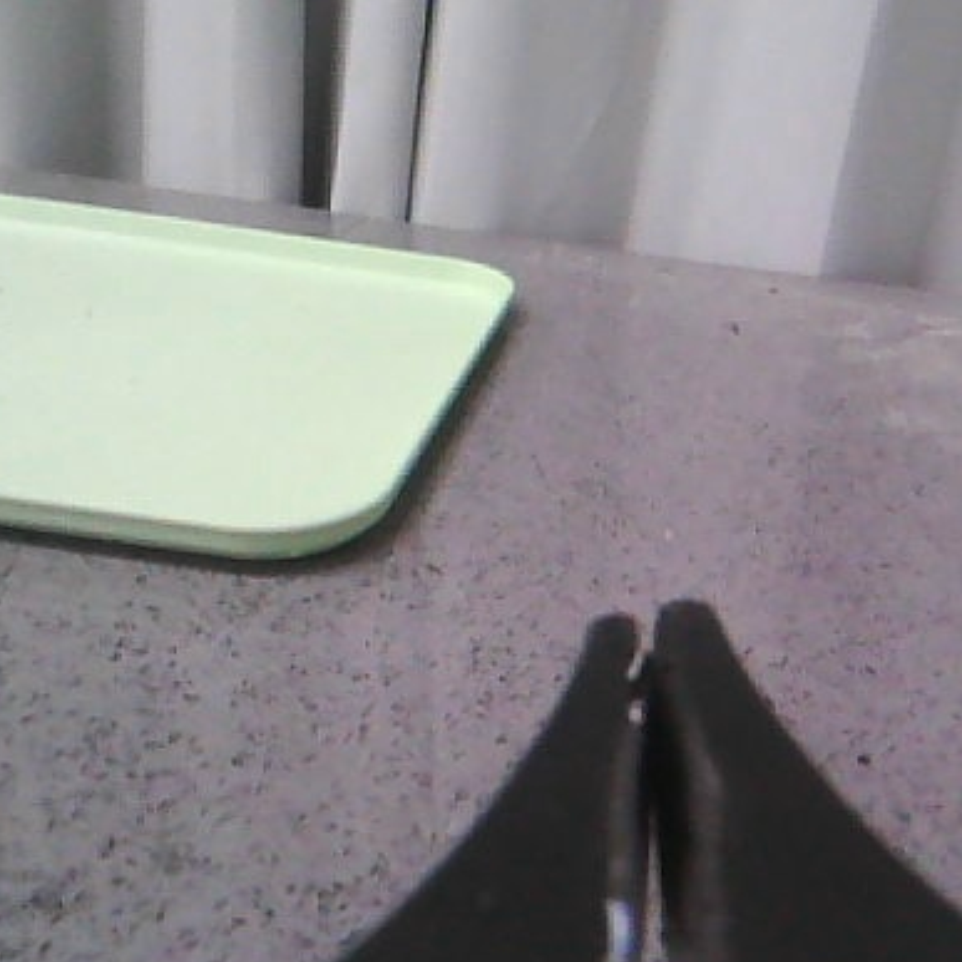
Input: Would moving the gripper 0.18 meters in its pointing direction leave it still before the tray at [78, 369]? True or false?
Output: true
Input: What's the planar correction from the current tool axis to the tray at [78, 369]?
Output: 20.0 centimeters left and 7.9 centimeters down
